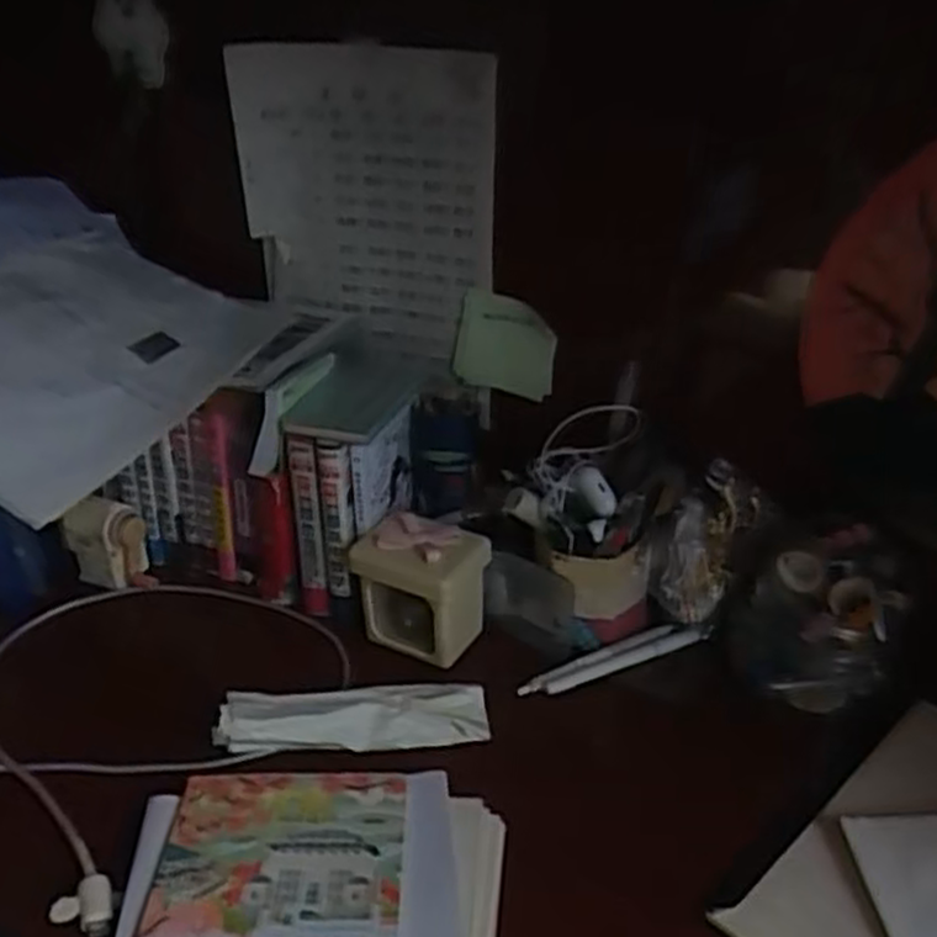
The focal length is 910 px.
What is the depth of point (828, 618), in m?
0.607
